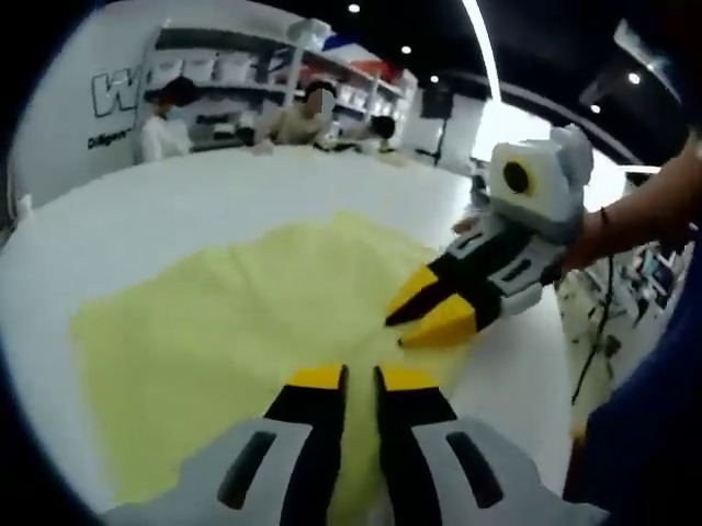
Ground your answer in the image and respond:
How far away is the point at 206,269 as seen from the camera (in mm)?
179

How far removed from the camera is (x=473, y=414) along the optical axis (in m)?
0.111

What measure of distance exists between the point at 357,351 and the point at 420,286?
70 millimetres

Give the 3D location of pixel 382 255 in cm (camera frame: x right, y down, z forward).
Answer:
(2.8, -0.8, 25.5)

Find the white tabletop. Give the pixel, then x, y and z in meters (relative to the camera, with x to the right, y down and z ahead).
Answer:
[165,209], at (-0.298, -0.083, 0.265)

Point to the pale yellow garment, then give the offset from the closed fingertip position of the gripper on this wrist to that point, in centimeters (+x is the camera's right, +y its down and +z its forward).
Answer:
(241, 329), offset (-7.4, -0.6, 1.3)

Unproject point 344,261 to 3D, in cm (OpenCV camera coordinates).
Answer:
(-1.2, -0.2, 23.2)

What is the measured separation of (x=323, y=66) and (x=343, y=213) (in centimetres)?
320.6

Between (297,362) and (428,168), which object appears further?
(428,168)

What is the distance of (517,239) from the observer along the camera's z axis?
15.9 centimetres

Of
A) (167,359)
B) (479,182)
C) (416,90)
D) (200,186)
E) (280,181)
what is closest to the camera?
(167,359)

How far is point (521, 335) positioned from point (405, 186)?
1.792 ft

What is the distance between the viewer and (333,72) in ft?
8.236

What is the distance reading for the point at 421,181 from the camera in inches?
31.52

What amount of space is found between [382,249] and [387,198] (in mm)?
249

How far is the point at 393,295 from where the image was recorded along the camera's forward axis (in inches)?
7.87

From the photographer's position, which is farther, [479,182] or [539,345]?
[479,182]

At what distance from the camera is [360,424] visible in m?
0.101

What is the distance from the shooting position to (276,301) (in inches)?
6.61
